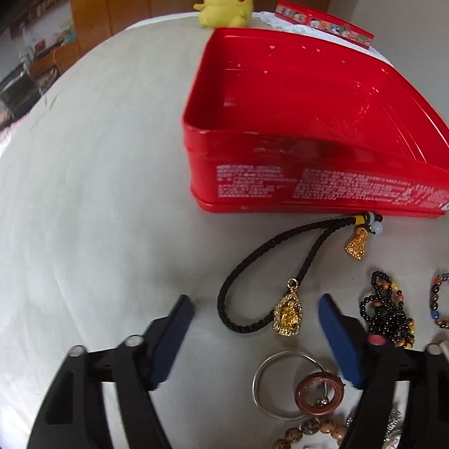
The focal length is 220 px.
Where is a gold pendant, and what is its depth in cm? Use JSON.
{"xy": [287, 320], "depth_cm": 10.4}
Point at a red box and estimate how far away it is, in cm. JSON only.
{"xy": [293, 123], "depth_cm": 16.7}
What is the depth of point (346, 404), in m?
0.090
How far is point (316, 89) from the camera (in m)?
0.203
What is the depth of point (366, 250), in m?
0.128
